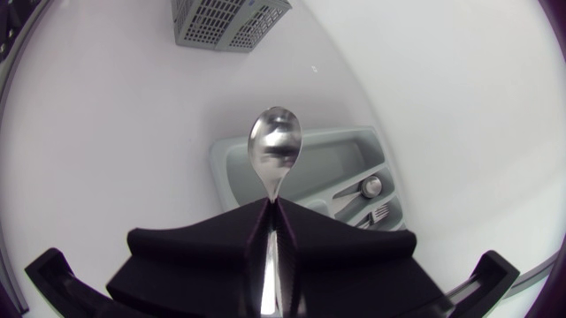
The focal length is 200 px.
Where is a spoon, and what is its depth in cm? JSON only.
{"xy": [276, 137], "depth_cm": 9.7}
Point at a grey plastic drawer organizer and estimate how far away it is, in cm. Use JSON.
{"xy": [340, 158], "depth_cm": 37.5}
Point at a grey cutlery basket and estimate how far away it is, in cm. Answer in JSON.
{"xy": [218, 25], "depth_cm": 23.9}
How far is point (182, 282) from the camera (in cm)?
3.6
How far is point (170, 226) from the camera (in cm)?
16.5
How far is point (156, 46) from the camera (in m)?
0.23
